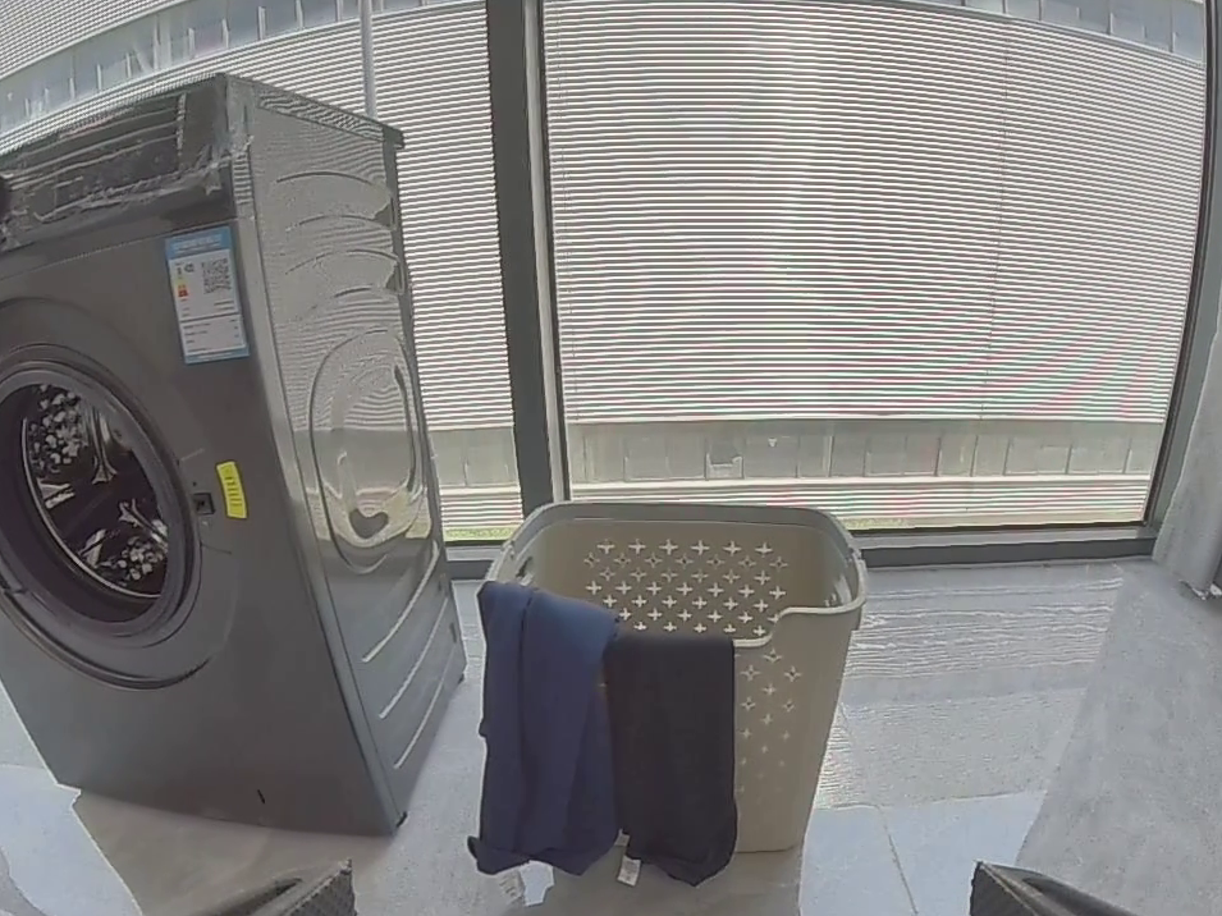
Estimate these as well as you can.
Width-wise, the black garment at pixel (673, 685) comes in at 0.119 metres.
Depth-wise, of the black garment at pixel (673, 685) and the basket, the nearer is the black garment.
